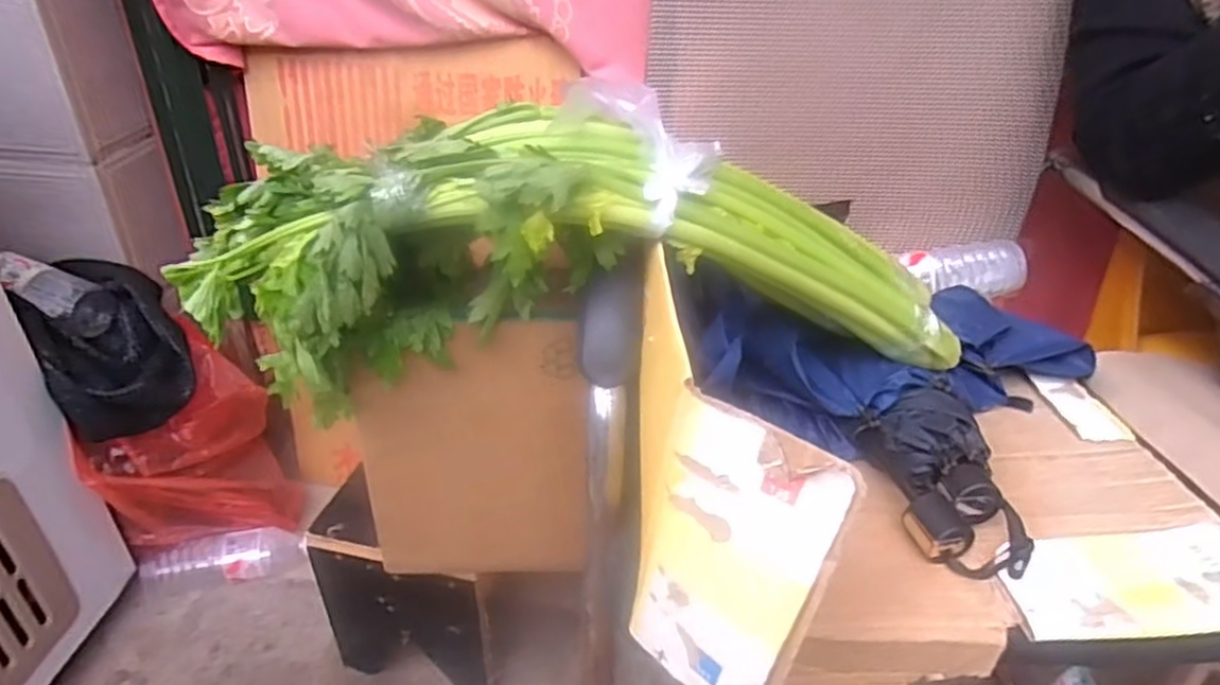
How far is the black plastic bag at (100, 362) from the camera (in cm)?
90.3
